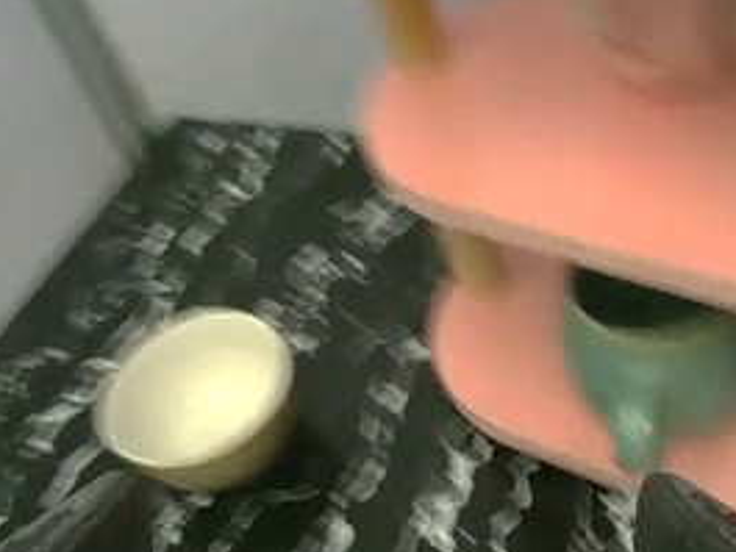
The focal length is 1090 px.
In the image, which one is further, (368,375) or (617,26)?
(368,375)

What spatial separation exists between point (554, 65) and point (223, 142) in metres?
0.439

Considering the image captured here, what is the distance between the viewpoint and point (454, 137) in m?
0.515

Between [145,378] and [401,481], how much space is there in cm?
16.9

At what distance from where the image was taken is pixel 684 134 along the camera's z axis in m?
0.472

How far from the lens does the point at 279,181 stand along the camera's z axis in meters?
0.860

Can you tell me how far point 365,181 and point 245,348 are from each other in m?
0.215

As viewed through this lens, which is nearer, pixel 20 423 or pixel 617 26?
pixel 617 26

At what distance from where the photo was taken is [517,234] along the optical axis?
0.465 metres

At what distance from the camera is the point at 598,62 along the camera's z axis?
52.4 cm

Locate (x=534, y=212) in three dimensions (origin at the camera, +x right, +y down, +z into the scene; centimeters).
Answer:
(7.1, -2.6, 46.2)

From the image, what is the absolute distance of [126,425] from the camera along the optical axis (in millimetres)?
640

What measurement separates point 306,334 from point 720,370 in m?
0.306

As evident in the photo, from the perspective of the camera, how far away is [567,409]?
23.22 inches

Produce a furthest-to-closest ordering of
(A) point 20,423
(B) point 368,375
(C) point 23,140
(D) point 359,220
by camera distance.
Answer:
(C) point 23,140
(D) point 359,220
(A) point 20,423
(B) point 368,375

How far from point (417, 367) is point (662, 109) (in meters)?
0.256

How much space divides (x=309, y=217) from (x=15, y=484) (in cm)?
28.1

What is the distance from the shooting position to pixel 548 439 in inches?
22.85

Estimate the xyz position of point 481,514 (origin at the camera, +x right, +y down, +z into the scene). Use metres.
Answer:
(0.063, 0.132, 0.593)

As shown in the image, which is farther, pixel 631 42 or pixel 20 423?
pixel 20 423

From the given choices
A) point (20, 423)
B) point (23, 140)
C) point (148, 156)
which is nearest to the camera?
point (20, 423)

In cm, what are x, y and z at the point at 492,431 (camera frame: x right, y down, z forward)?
(7.0, 8.8, 60.4)

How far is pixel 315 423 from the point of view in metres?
0.674
